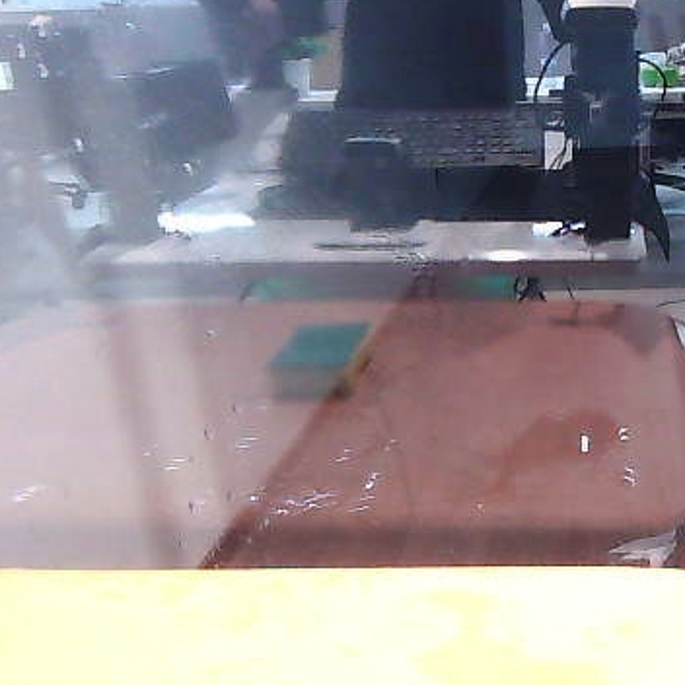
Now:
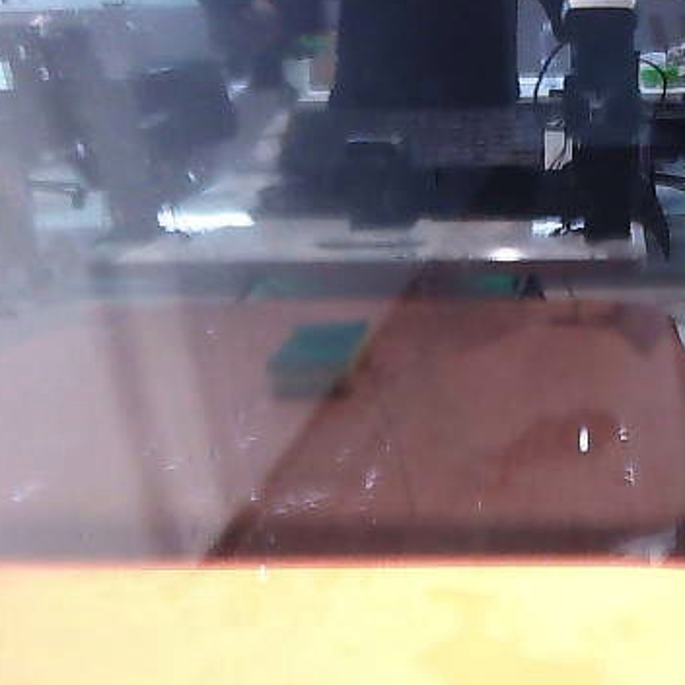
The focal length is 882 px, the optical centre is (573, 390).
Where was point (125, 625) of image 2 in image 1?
[124, 627]
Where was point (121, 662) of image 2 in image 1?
[120, 664]
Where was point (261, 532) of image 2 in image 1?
[261, 533]
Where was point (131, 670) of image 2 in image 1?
[130, 671]
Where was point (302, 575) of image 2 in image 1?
[301, 576]
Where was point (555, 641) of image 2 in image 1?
[554, 643]
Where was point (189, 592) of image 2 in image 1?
[188, 593]
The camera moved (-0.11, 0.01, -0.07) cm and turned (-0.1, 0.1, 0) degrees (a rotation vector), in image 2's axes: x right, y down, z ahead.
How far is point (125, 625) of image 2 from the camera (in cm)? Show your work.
Same point in image 1: (124, 627)
Lens distortion: small
Without the rotation = (124, 627) rotated by (0.1, -0.1, 0) degrees = (122, 626)
Shift in x = 122 - 125 = -3 px, too small to triangulate
Estimated depth ~ 47.1 cm
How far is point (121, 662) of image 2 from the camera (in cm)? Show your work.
Same point in image 1: (120, 664)
Lens distortion: small
Without the rotation = (120, 664) rotated by (0.1, -0.1, 0) degrees = (118, 663)
Shift in x = 118 - 121 = -3 px, too small to triangulate
Estimated depth ~ 44.3 cm
